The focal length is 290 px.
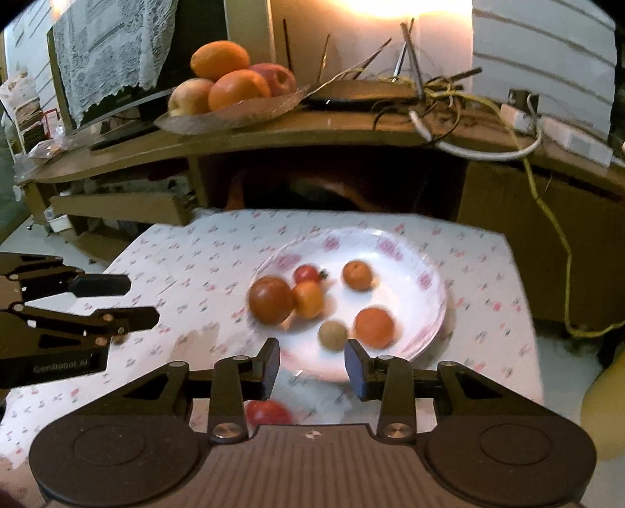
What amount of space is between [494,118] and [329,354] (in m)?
0.509

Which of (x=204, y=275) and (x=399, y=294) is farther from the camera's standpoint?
(x=204, y=275)

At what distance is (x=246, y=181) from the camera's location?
1.526 feet

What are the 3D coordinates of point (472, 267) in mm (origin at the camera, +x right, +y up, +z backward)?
(179, 8, -294)

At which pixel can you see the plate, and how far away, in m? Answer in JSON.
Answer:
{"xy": [426, 274], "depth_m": 0.260}

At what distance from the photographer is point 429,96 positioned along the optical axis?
37.5 centimetres

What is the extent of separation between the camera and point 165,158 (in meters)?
0.371

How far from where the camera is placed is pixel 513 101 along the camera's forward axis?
367mm

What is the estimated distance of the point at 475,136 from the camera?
28.2 centimetres

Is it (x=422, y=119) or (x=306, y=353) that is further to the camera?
(x=422, y=119)

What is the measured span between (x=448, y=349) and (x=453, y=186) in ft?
0.798

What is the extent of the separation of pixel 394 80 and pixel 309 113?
0.210 m

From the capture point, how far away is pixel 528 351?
208 millimetres

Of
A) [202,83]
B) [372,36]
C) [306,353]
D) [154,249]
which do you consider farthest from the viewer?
[372,36]

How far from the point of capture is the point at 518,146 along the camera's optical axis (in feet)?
0.856

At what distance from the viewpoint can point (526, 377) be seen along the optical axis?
0.190m

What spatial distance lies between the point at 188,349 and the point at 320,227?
0.227 meters

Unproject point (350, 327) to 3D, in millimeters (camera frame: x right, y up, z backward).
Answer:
(32, -47, -256)
